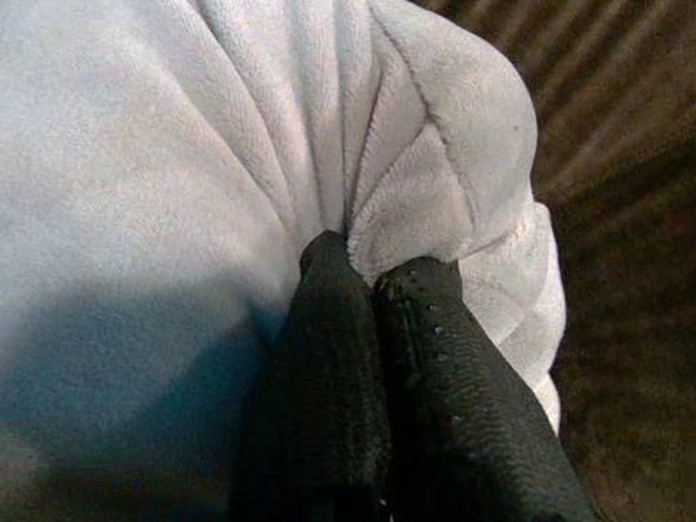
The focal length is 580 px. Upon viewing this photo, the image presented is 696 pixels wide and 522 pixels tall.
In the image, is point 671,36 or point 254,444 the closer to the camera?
point 254,444

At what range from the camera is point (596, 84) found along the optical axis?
45.6 cm

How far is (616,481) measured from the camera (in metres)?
0.470

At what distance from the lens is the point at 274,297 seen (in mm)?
88

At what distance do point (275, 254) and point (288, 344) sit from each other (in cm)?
2.7

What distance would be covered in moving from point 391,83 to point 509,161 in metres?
0.025

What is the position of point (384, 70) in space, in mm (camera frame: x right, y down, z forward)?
(6, -33, 98)

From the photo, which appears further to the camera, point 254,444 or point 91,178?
point 91,178

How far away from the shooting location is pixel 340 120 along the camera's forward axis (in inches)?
3.98

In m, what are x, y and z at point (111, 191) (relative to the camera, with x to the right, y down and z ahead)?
(-0.034, -0.010, 0.082)

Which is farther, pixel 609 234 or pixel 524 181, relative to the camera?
pixel 609 234

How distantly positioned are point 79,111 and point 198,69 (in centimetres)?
2.1

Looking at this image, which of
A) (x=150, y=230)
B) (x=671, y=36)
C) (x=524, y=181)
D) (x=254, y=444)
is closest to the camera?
(x=254, y=444)

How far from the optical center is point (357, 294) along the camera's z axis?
0.270 feet

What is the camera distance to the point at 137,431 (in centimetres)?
7.1

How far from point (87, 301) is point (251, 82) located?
4.6cm

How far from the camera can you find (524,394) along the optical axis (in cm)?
6.5

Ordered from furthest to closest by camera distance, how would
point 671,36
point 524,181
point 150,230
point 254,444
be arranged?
point 671,36 > point 524,181 > point 150,230 > point 254,444

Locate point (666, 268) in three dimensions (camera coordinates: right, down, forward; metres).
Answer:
(0.247, 0.005, 0.462)

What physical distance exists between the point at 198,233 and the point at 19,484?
0.039 metres

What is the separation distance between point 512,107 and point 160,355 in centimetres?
7.2

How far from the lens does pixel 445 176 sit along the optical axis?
0.096 metres

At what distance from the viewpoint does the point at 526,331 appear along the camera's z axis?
0.393 ft
